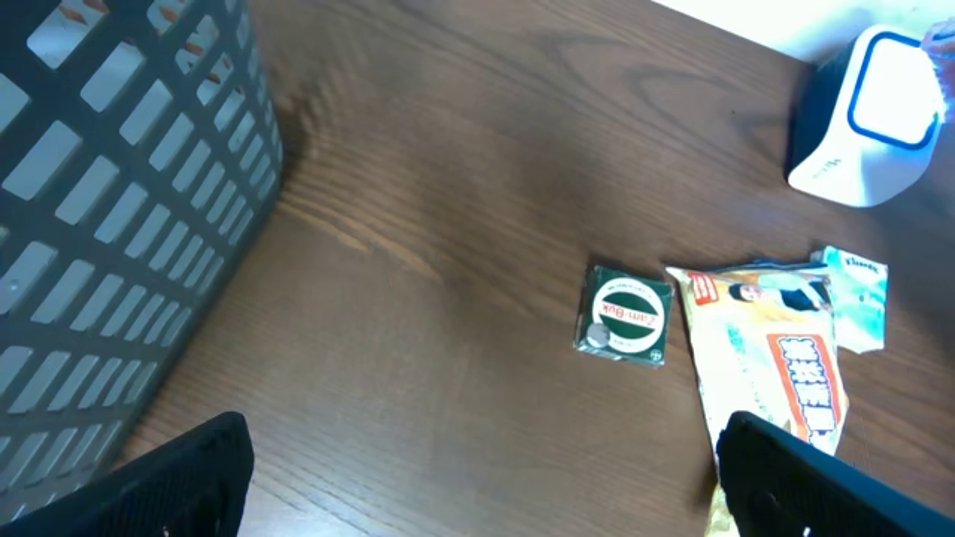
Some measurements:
how wide is the green packet, more than 0.1 metres?
Nope.

